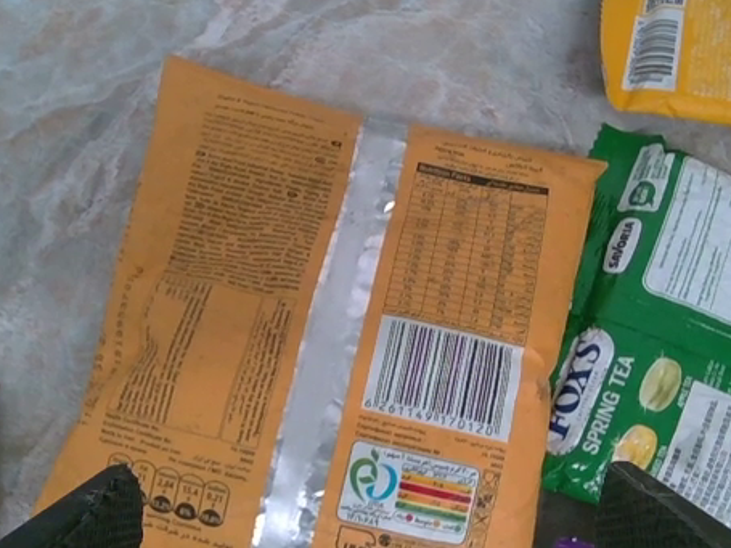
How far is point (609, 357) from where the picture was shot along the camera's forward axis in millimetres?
207

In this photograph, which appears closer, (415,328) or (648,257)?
(415,328)

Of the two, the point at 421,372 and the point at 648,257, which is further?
the point at 648,257

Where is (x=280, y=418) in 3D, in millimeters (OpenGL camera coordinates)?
(-25, -42, -184)

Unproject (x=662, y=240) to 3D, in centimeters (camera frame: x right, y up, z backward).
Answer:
(10.2, 1.1, -21.5)

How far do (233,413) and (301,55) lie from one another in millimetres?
139

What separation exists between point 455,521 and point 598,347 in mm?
75

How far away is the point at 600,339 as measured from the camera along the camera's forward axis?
210 mm

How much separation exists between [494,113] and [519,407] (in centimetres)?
11.5

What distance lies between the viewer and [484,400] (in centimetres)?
18.8

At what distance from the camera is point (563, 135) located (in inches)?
9.55

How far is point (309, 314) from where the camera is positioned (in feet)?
0.63

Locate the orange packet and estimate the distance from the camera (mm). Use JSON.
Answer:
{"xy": [330, 368], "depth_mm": 188}

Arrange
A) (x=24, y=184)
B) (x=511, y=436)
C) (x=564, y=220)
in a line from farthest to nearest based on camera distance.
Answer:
(x=24, y=184), (x=564, y=220), (x=511, y=436)

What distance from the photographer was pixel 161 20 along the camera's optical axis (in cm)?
24.3

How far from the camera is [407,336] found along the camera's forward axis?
19.1 cm

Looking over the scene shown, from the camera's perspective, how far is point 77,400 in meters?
0.22

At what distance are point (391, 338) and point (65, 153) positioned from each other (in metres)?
0.14
